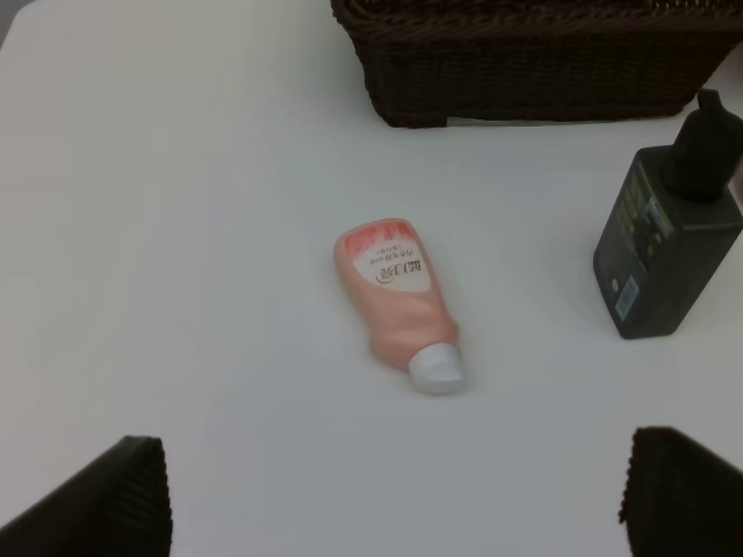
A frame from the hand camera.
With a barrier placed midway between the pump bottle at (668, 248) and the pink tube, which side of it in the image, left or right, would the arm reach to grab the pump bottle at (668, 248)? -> Right
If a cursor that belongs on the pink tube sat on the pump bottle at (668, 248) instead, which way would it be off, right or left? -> Right
